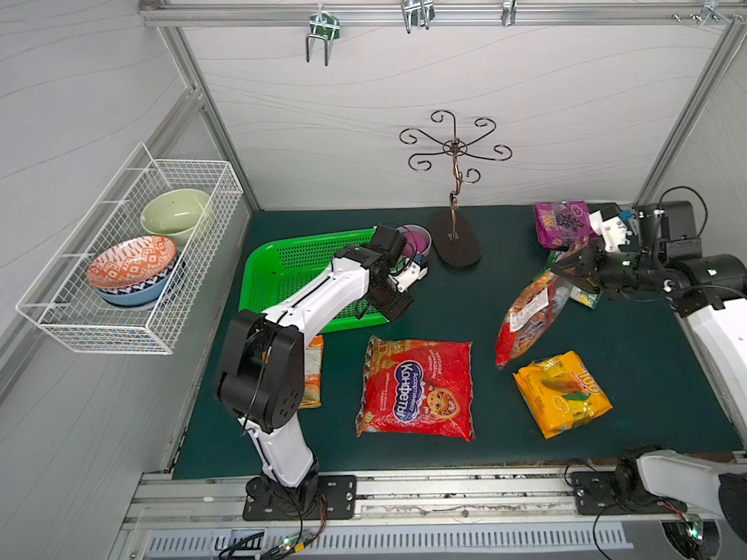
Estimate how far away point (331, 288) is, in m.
0.58
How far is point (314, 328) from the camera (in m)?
0.54
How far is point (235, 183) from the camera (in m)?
0.81
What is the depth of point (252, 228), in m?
1.21
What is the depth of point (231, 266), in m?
1.12
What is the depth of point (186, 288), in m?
0.64
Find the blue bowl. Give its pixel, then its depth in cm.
(144, 293), 58.0 cm
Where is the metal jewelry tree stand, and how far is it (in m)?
(455, 236), 1.145 m
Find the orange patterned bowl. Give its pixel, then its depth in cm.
(125, 262), 64.3 cm
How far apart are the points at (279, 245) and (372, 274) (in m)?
0.48
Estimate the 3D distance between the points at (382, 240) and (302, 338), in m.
0.29
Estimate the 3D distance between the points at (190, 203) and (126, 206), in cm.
9.6
